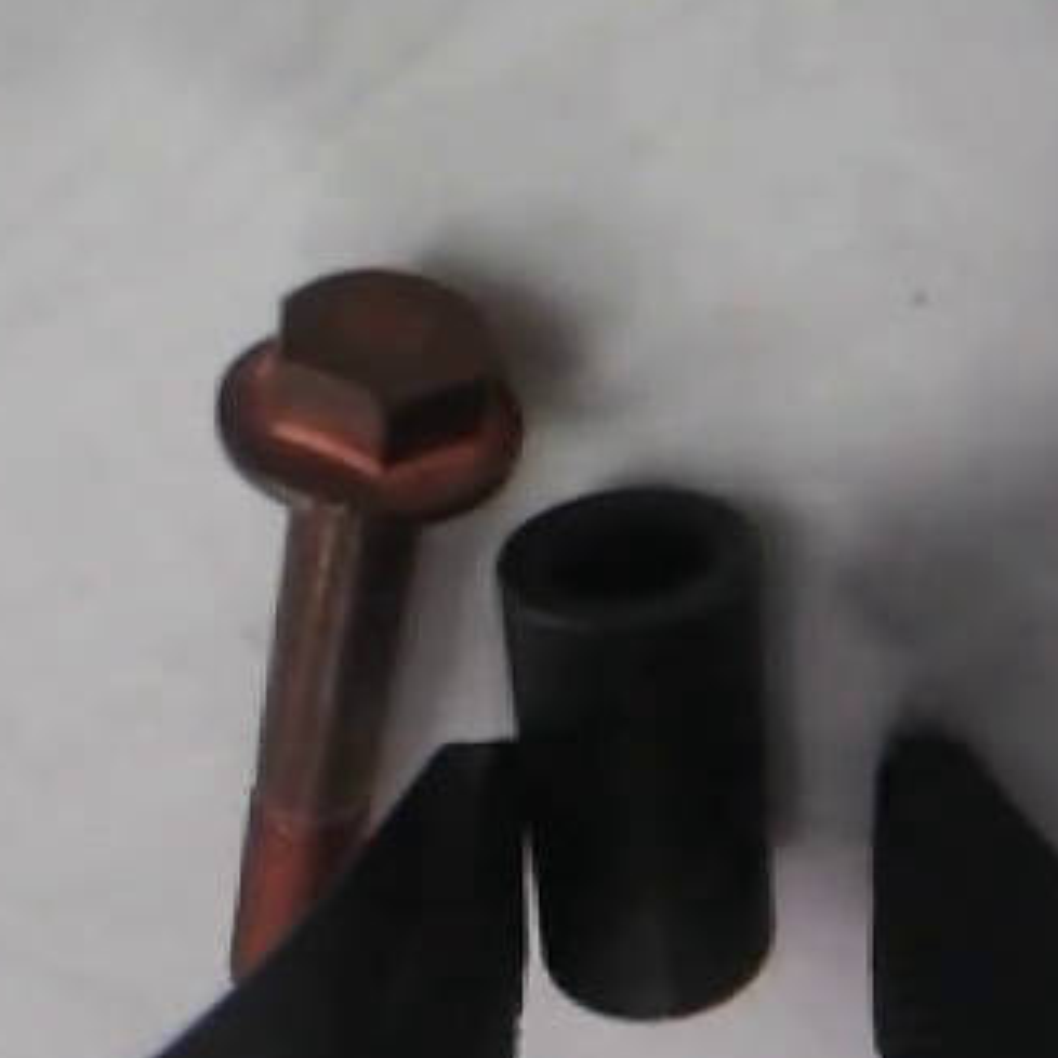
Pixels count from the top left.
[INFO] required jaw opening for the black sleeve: 1.7 cm
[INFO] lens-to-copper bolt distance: 11.0 cm
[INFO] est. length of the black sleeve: 3.8 cm
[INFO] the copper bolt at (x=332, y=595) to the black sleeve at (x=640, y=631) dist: 2.3 cm
